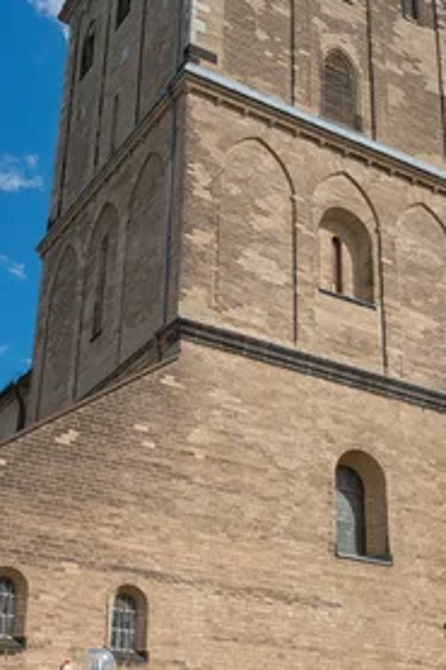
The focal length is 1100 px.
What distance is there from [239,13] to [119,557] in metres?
12.8

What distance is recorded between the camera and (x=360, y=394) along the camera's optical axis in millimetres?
20816

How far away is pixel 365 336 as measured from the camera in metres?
21.9

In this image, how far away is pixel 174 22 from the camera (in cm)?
2381

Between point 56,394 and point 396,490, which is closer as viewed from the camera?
point 396,490

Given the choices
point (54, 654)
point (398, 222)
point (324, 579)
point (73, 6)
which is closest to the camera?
point (54, 654)

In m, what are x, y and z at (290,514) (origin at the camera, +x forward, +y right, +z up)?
(18.80, 1.16, -3.09)

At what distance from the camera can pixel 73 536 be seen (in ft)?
54.5

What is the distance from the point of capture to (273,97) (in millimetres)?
23168

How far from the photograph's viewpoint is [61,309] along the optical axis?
83.3 ft

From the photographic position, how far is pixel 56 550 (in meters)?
16.4

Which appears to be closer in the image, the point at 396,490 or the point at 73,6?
the point at 396,490

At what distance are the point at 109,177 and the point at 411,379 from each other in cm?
814

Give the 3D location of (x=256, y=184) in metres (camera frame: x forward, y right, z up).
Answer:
(22.03, 0.68, 3.02)

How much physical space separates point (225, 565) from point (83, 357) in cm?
726

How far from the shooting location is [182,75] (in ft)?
72.4

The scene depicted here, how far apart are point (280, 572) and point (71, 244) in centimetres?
1083

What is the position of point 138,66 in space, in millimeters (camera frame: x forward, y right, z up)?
(25031, -1898, 6076)

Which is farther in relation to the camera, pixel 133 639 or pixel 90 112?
pixel 90 112

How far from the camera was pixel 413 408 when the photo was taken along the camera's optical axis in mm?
21373

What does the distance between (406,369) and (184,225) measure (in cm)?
539

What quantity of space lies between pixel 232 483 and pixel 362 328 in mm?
5138

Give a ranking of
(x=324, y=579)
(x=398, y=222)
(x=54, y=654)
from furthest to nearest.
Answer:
(x=398, y=222)
(x=324, y=579)
(x=54, y=654)
